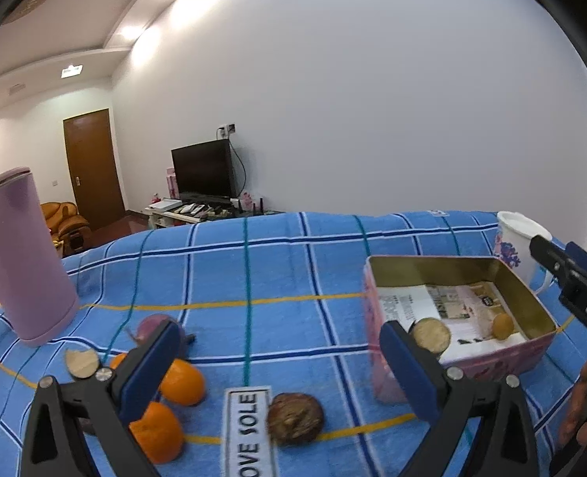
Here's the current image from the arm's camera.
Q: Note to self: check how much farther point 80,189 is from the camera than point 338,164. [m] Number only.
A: 1.44
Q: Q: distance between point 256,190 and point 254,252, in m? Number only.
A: 1.49
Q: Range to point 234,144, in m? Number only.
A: 1.69
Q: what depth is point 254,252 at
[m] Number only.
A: 0.30
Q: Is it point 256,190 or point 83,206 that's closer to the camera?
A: point 256,190
